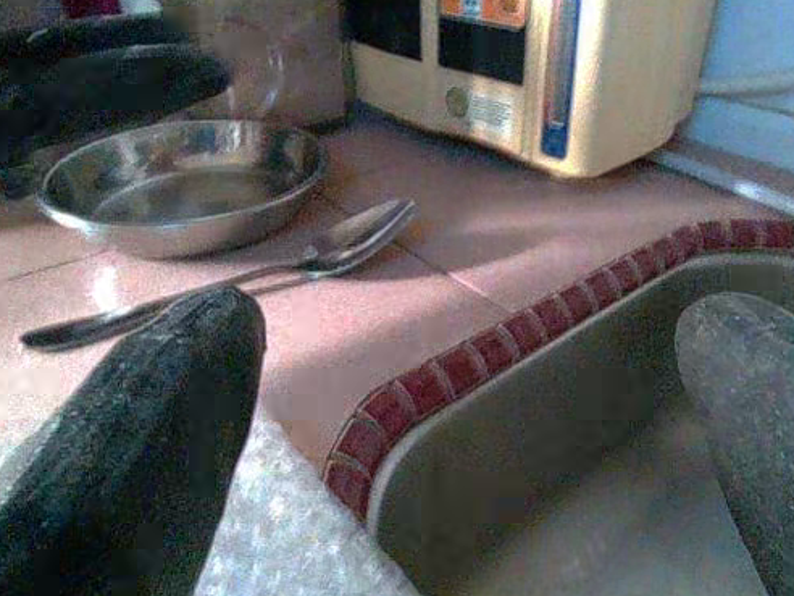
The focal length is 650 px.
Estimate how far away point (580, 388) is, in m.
0.331
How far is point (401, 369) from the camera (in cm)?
26.7
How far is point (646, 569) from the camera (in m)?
0.354
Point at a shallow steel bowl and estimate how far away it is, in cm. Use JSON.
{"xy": [178, 186], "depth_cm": 41.3}
